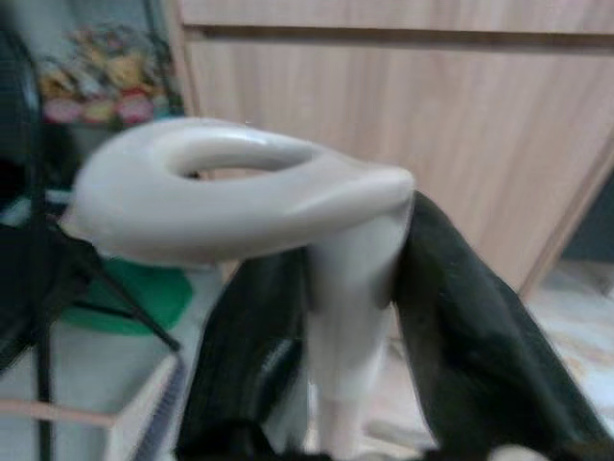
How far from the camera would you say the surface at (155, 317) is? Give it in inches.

34.3 in.

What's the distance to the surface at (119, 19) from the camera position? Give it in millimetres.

949 mm.

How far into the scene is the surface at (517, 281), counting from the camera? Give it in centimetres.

68.6 cm.

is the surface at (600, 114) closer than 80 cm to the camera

Yep.

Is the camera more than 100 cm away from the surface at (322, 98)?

Nope.

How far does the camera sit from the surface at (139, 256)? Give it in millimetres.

70 mm.

